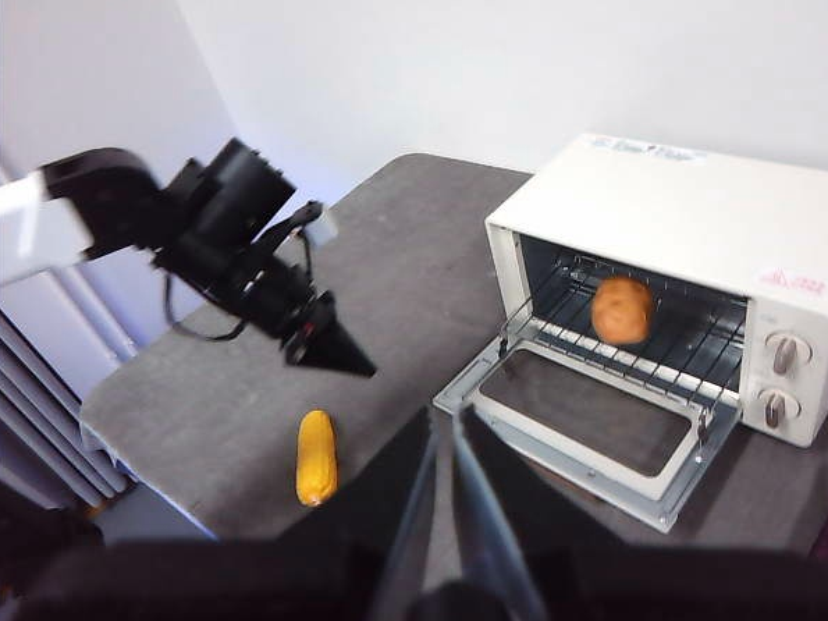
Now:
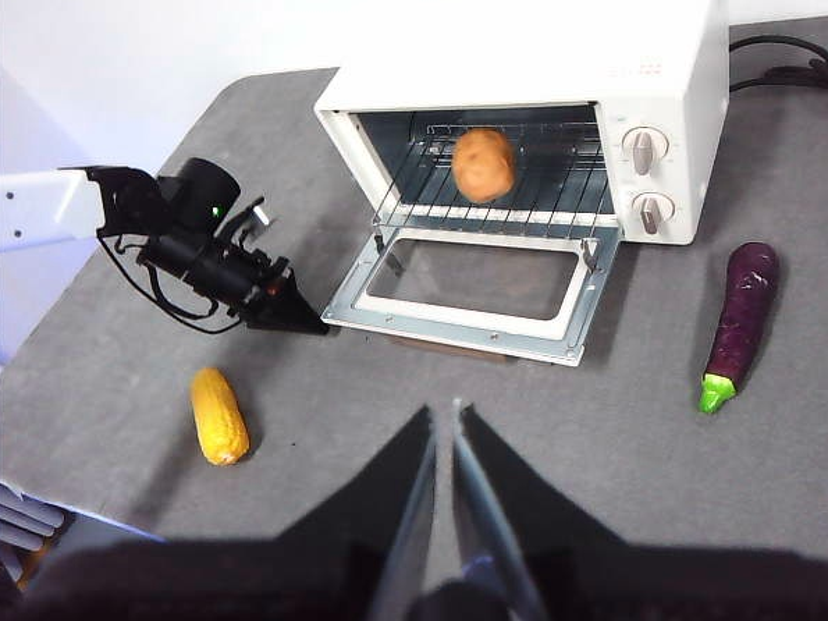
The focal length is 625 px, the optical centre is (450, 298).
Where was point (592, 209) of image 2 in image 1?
[719, 382]
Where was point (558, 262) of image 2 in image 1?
[668, 421]
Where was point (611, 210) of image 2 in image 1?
[736, 389]
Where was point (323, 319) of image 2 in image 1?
[434, 402]
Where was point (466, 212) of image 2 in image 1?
[595, 346]
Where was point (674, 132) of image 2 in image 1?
[819, 347]
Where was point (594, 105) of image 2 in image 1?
[749, 299]
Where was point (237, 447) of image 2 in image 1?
[326, 495]
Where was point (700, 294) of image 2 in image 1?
[804, 500]
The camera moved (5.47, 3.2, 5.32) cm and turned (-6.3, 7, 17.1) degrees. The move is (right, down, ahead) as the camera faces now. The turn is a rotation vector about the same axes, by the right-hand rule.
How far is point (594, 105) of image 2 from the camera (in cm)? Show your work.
In image 1: (749, 299)
Lens distortion: small
With the camera's turn undone = (749, 299) rotated by (6.3, -7, -17.1) degrees = (642, 158)
Shift in y = 158 − 105 = 53 px
Pixels from centre = 158 − 298 = -140 px
Depth = (focal length × move down − pixels from centre × move ahead) / shift = (625 × 3.2 − (-140) × 5.32) / 53 = (2000 − (-744.8)) / 53 = 2744.8 / 53 = 51.8 cm
